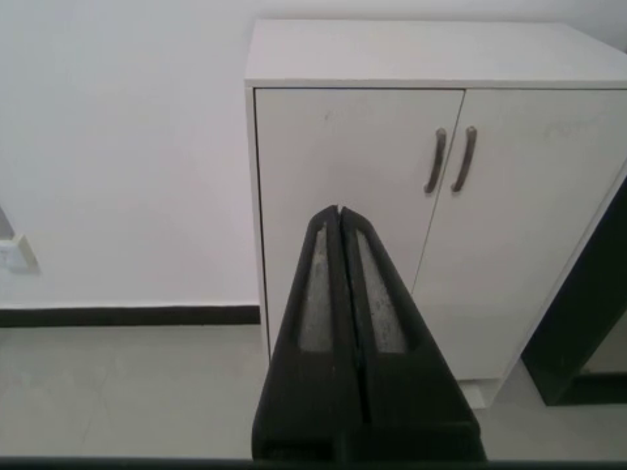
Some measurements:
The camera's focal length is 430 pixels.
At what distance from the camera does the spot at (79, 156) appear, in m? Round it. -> 0.92 meters
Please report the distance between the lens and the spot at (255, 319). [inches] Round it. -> 51 inches
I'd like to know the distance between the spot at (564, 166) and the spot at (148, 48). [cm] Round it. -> 75 centimeters
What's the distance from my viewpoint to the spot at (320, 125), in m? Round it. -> 0.57 meters
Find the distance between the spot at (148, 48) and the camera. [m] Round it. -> 0.79 meters
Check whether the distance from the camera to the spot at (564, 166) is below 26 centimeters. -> nope
